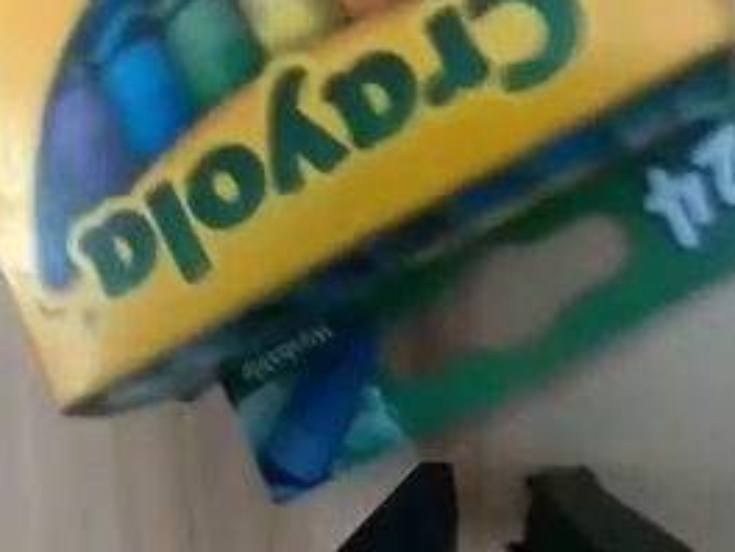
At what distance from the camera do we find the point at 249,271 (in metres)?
0.08

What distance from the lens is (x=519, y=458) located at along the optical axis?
0.333 feet

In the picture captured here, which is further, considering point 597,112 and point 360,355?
point 360,355

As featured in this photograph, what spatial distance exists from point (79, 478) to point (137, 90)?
60 millimetres

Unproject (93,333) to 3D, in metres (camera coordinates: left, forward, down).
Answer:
(0.025, 0.083, 0.005)

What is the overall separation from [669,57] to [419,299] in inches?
1.54

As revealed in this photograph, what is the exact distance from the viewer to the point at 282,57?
7.9 cm

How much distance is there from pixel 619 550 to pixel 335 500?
0.138ft

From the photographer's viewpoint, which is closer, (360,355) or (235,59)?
(235,59)

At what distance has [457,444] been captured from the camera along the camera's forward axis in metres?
0.10

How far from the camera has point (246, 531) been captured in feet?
0.37

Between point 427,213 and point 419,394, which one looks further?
point 419,394

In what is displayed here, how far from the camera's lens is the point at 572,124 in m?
0.08

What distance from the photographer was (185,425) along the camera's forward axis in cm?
11.4

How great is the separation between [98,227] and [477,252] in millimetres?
40

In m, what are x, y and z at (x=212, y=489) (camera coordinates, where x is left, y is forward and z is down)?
(0.019, 0.113, 0.027)

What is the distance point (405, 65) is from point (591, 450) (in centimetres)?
4.9

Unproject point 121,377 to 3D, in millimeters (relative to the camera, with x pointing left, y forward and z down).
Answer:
(23, 84, 10)

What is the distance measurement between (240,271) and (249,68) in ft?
0.06

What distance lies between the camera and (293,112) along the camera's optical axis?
0.259 feet

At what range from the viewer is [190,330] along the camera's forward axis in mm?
82
